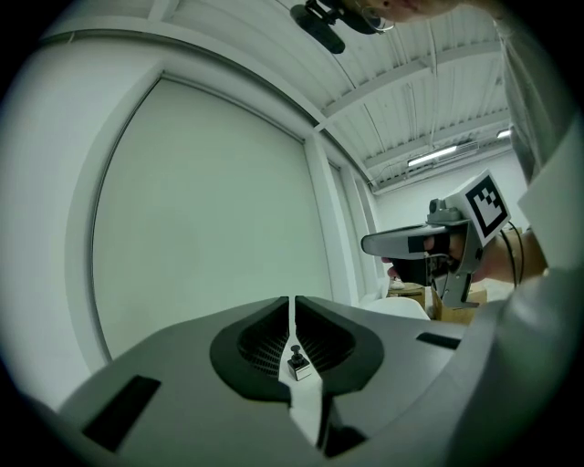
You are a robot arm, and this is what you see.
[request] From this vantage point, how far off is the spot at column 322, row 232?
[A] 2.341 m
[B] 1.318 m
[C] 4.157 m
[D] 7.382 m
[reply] B
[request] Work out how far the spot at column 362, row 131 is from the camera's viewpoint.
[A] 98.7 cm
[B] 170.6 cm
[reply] B
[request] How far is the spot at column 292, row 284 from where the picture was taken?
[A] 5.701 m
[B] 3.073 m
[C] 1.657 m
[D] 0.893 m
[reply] D
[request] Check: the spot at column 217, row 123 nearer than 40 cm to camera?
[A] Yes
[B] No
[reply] B
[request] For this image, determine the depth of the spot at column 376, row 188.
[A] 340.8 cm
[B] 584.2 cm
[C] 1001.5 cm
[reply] A
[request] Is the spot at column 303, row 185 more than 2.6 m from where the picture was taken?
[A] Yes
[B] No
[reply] B
